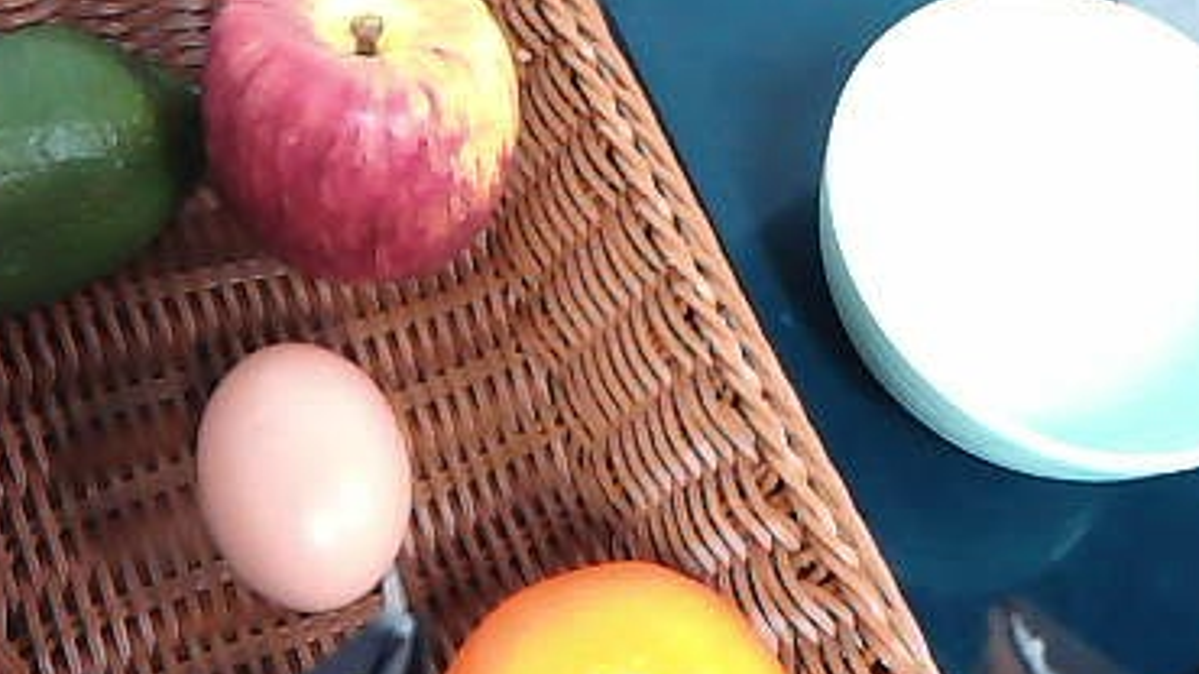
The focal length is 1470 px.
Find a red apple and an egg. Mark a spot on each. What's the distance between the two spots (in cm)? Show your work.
Red apple: pixel (364, 82), depth: about 31.2 cm
Egg: pixel (299, 445), depth: about 30.8 cm
Gap across the image: about 7.8 cm
Depth gap = 31.2 - 30.8 = 0.4 cm
Total distance = sqrt(gap across the image^2 + depth gap^2) = sqrt(7.8^2 + 0.4^2) = 7.8 cm
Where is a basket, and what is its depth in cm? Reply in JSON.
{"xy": [11, 633], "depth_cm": 31.8}
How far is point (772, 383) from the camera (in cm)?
33.0
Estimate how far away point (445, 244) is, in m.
0.341
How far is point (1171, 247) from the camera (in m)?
0.421
